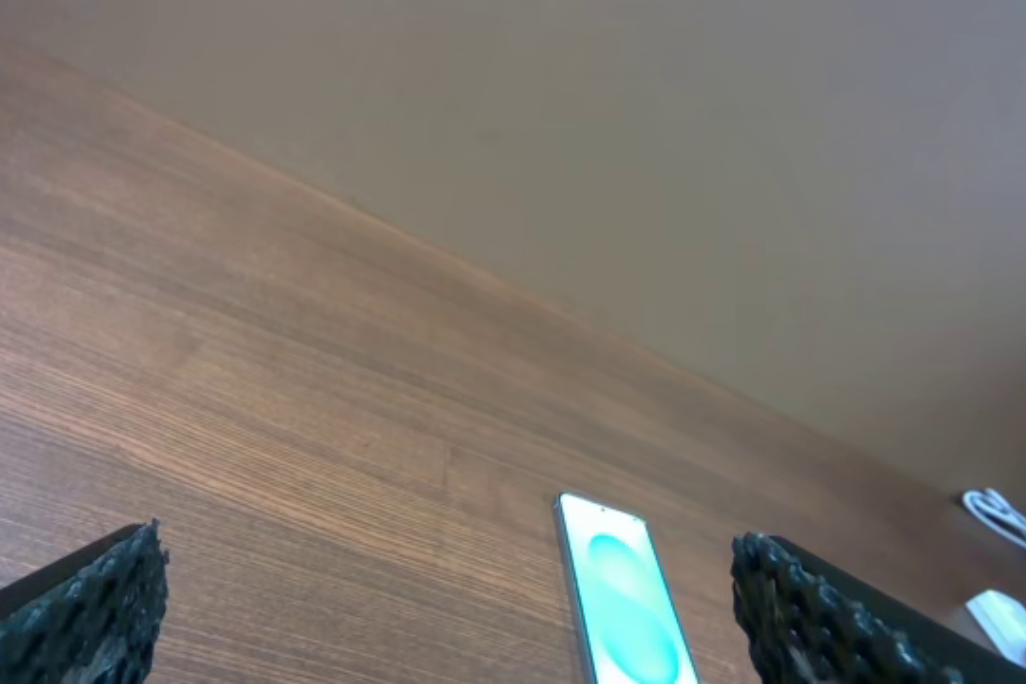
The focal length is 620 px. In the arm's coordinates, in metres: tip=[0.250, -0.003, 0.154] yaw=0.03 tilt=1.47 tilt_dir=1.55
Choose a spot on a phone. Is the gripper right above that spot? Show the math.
Phone: pixel (627, 626)
Spot straight below the gripper: below the picture
Error right in the picture ≈ 0.184 m
Error up in the picture ≈ 0.137 m
Picture right, in the arm's axes = (cos(yaw), sin(yaw)) = (cos(0.03), sin(0.03)) = (1.000, 0.030)
Picture up, in the arm's axes = (-sin(yaw), cos(yaw)) = (-0.030, 1.000)
Move = error right × picture right + error up × picture up = 0.184 × (1.000, 0.030) + 0.137 × (-0.030, 1.000) = (0.180, 0.143) m
Goal = tip + move = (0.250, -0.003) + (0.180, 0.143) = (0.430, 0.140) m
Distance to move = √(0.180² + 0.143²) = 0.230 m
Lined up (within 0.02 m)? 0.230 ≥ 0.02, so no
